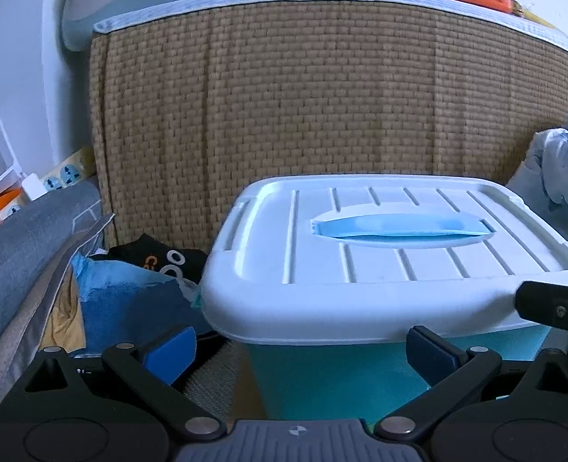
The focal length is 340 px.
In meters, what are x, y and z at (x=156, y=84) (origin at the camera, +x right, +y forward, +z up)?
(-0.186, 0.429, 0.213)

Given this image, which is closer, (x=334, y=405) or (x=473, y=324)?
(x=473, y=324)

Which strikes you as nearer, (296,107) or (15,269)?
(15,269)

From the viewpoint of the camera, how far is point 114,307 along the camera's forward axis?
1.029 feet

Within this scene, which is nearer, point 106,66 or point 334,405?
point 334,405

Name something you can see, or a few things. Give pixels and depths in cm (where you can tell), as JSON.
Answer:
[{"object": "grey cushion", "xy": [0, 260]}, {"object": "white ribbed lid", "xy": [395, 260], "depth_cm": 18.5}, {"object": "woven headboard", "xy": [305, 103], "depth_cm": 44.5}, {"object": "blue handle", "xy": [399, 228], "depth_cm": 21.4}]

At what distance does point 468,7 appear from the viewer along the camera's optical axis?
38.2 centimetres

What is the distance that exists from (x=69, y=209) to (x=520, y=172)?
60.6 cm

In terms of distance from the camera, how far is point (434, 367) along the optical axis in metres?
0.103

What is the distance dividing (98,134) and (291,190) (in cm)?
35.7

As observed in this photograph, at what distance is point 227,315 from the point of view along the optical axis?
0.155 metres

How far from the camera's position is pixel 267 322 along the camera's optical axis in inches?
5.90

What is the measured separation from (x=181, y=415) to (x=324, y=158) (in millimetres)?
438

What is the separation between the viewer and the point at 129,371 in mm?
77

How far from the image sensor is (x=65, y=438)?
0.150 feet

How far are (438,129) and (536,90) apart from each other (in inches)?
9.17

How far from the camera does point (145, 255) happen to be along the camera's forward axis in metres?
0.406

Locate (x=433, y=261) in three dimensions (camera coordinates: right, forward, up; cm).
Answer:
(8.7, 18.2, -1.7)
